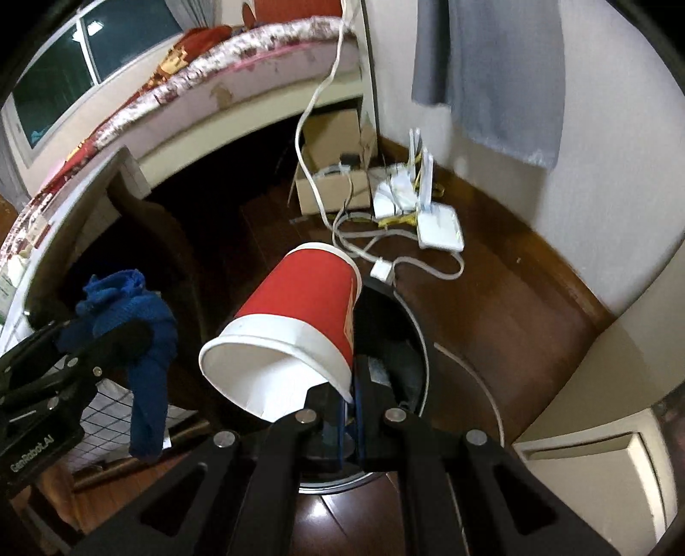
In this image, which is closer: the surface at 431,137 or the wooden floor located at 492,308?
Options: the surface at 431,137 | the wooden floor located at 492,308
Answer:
the wooden floor located at 492,308
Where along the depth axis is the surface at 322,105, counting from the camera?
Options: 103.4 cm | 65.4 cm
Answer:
65.4 cm
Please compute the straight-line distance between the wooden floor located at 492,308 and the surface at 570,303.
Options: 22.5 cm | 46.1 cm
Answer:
22.5 cm
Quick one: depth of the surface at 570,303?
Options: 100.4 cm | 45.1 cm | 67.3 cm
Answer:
45.1 cm
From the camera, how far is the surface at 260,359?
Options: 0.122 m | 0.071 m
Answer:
0.122 m
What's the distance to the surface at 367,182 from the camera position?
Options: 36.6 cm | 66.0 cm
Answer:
66.0 cm
